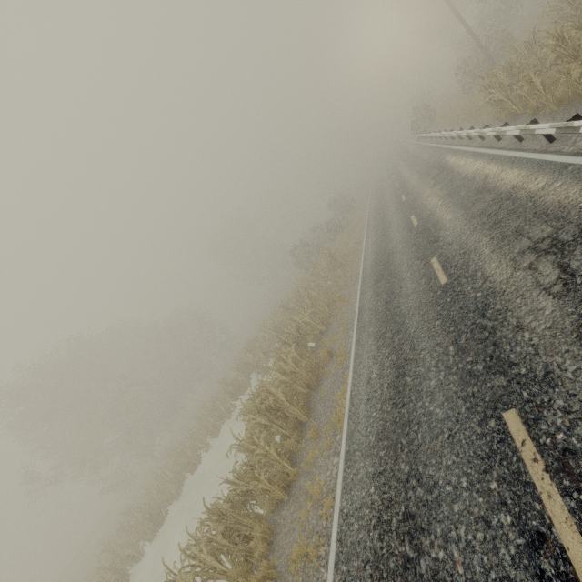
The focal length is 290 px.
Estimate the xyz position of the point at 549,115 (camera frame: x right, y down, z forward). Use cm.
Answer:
(847, -576, 952)

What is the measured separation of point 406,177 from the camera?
2214 centimetres

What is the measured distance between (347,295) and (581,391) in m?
11.6

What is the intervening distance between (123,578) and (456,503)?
19.1 meters

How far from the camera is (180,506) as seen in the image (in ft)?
57.8

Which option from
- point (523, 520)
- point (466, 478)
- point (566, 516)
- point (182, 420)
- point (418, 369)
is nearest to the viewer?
point (566, 516)

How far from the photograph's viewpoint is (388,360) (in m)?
7.30

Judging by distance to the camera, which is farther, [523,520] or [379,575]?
[379,575]

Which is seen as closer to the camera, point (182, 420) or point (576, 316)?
point (576, 316)

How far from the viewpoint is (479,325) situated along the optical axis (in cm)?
543

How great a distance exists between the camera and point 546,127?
23.0ft

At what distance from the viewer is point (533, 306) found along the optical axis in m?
4.71

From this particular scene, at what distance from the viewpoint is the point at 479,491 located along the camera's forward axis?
357cm

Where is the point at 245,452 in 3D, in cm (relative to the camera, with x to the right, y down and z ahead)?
(-158, 566, 1020)

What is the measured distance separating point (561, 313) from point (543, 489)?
2476 mm

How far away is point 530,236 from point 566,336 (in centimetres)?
285

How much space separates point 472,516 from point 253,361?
2058 cm

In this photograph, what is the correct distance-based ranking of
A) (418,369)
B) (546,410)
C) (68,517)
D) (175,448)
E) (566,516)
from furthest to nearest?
(68,517), (175,448), (418,369), (546,410), (566,516)

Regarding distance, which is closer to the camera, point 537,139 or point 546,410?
point 546,410
